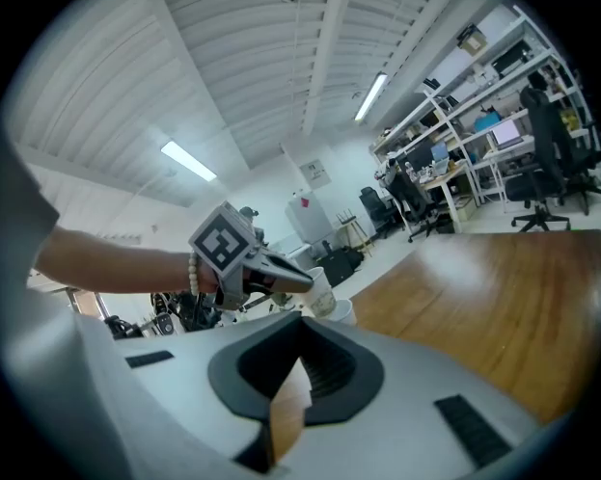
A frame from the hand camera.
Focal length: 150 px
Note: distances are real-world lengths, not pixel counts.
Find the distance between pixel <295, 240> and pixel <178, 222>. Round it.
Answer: 291 cm
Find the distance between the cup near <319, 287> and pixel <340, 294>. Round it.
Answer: 177 cm
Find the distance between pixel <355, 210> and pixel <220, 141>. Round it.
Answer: 288 cm
